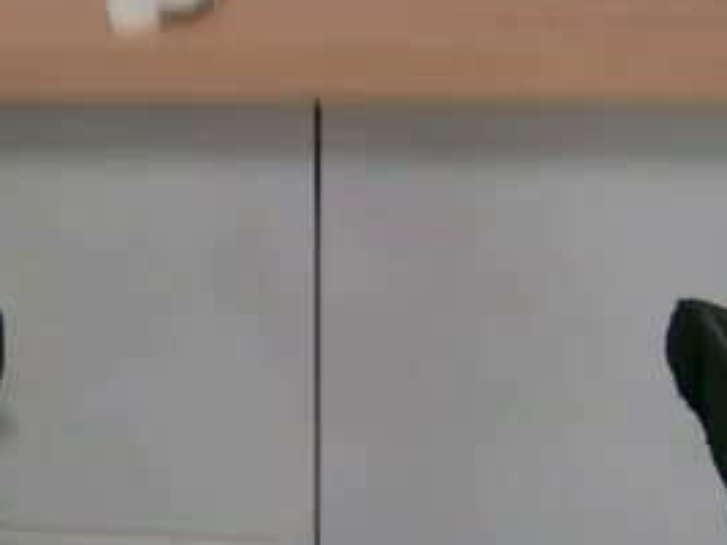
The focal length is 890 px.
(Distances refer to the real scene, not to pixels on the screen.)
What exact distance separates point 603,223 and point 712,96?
67 millimetres

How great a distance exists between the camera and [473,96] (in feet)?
1.00

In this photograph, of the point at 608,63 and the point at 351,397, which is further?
the point at 351,397

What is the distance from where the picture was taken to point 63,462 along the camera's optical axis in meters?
0.43

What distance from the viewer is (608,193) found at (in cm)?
35.6

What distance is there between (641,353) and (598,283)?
4.6 centimetres

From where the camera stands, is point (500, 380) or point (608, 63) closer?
point (608, 63)

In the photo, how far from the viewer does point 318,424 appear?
424 millimetres

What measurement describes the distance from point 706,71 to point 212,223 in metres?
0.18

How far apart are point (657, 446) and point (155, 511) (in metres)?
0.25

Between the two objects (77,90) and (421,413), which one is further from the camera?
(421,413)

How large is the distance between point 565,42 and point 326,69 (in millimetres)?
78

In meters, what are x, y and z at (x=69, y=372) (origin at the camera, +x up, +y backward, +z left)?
(-0.046, -0.394, 0.135)

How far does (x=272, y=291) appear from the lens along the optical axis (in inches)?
14.76

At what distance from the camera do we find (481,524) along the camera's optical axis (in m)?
0.47

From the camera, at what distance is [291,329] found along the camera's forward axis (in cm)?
38.7

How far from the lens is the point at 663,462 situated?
44.4cm

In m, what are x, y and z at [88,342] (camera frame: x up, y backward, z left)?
(-0.031, -0.384, 0.123)

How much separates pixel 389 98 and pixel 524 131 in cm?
6.2

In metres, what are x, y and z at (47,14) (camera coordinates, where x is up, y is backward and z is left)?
(0.089, -0.308, 0.110)

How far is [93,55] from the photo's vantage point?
289mm
